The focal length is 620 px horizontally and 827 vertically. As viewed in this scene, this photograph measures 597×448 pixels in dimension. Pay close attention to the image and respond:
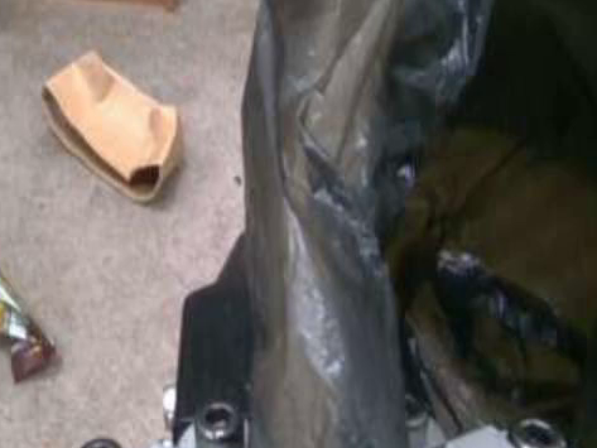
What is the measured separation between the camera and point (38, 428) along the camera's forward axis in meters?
0.498

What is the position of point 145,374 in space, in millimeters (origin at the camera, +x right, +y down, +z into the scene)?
(-138, 102, 549)

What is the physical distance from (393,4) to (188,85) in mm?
771

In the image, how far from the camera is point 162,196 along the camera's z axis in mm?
707

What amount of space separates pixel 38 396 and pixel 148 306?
0.126 m

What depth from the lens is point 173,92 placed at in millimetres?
845

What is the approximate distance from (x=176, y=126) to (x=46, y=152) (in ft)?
0.560

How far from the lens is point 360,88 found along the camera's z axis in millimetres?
118

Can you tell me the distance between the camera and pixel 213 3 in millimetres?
1020

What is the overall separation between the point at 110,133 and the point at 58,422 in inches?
11.54

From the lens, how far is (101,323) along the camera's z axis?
57.8 centimetres

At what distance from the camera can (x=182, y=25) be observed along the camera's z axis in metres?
0.965

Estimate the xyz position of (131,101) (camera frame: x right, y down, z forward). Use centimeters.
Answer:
(-19.8, -10.9, 72.9)

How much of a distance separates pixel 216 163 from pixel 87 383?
289mm

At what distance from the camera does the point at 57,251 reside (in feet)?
2.059

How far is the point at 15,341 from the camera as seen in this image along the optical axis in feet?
1.736

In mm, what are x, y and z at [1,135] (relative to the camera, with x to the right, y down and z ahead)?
(-365, -82, 734)

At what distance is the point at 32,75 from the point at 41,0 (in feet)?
0.594
